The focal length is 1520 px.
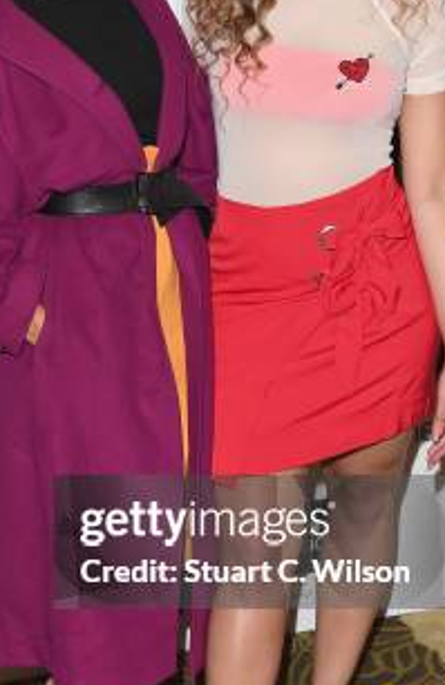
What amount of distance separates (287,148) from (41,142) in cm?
39

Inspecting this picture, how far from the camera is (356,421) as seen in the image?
8.16ft

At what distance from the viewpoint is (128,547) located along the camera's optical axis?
255 centimetres

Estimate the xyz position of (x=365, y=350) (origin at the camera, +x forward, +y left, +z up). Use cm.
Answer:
(248, -23, -1)

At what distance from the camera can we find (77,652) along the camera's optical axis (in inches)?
97.3

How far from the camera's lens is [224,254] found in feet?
8.24

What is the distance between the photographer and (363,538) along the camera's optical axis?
2.73m

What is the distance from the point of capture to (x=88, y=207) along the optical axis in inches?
93.1

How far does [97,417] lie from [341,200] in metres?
0.52

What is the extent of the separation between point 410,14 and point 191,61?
1.16 ft

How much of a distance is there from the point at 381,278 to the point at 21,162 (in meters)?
0.61

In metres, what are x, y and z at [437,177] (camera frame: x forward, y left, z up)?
(2.48, -0.35, 0.27)

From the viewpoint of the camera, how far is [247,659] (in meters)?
2.41

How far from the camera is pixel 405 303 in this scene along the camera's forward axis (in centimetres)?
250

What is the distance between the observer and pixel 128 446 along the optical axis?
2.40 m

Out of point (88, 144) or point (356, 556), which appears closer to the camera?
point (88, 144)

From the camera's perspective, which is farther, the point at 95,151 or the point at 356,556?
the point at 356,556

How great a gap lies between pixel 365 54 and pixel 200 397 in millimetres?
602

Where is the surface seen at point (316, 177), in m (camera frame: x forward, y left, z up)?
(2.42, -0.15, 0.26)

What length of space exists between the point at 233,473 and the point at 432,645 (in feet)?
3.10
